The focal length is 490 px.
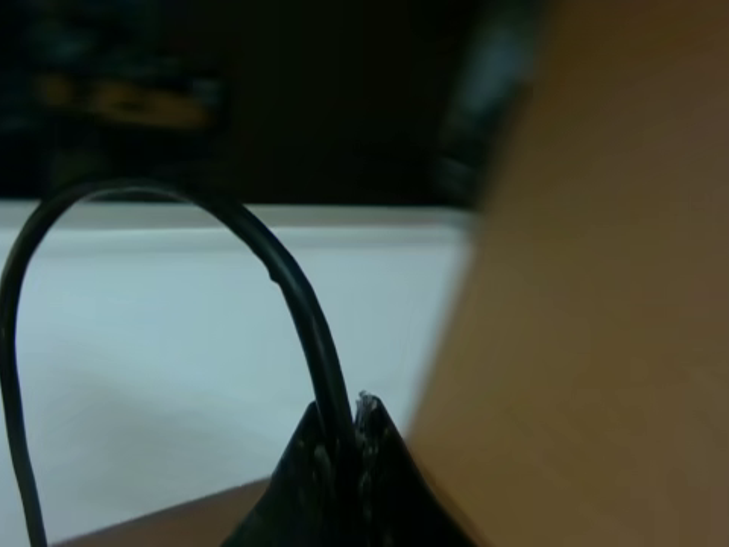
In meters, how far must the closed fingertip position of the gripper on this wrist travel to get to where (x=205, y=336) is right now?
0.449

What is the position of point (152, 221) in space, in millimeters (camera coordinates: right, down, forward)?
(-197, -49, 447)

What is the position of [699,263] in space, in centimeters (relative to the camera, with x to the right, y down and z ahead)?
(30.1, -0.9, 46.1)

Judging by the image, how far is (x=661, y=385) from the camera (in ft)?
1.615

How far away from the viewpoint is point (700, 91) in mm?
453

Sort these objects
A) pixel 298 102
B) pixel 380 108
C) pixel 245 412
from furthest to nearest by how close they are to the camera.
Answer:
1. pixel 380 108
2. pixel 298 102
3. pixel 245 412

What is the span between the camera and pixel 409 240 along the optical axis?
24.81 inches

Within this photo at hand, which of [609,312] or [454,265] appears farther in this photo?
[454,265]

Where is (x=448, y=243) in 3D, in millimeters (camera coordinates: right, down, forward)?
(113, -40, 677)

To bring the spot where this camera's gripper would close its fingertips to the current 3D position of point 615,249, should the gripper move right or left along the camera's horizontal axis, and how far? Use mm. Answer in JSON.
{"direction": "right", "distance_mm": 263}

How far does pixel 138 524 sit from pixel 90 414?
19.4 cm

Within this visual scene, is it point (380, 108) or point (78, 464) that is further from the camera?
point (380, 108)

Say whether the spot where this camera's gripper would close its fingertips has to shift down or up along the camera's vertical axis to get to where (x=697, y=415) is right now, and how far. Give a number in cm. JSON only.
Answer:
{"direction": "down", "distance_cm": 9.6}

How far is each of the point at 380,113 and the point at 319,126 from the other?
0.353ft

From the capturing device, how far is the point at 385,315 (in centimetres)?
66.6

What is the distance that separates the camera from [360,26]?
2.179 feet

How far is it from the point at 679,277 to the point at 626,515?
256 mm

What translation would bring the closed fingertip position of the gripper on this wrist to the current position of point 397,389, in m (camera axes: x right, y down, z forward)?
(0.055, 0.144, 0.669)

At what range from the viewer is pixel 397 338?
70.6 centimetres

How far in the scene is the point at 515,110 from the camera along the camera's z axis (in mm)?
600

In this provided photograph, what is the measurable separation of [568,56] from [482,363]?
1.248ft

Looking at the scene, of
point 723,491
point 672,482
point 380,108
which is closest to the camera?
point 723,491

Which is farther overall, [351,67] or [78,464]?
[351,67]

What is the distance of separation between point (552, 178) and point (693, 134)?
0.140 meters

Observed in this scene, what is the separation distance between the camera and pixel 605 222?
527mm

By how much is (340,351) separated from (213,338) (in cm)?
18.6

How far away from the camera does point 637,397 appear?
1.676 ft
